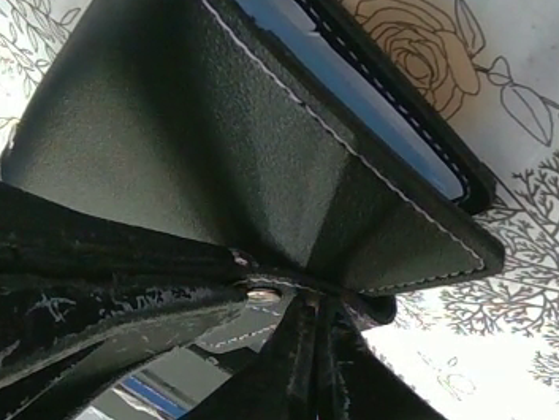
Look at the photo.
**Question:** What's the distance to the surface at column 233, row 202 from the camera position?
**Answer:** It's about 12.9 cm away.

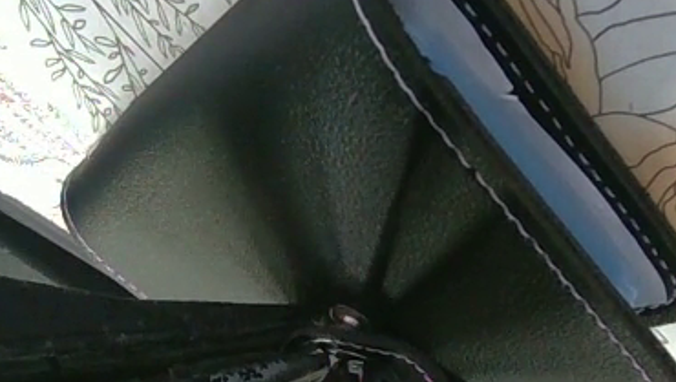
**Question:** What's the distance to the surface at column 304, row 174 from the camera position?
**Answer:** It's about 11.7 cm away.

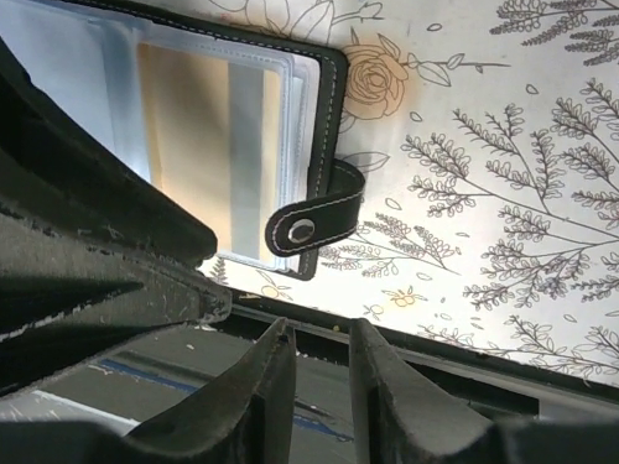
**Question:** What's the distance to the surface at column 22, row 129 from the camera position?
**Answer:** It's about 15.1 cm away.

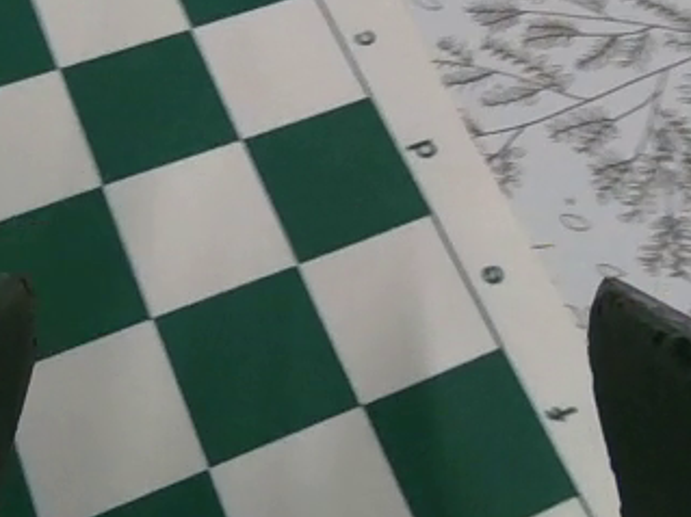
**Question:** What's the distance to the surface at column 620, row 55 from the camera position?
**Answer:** It's about 26.1 cm away.

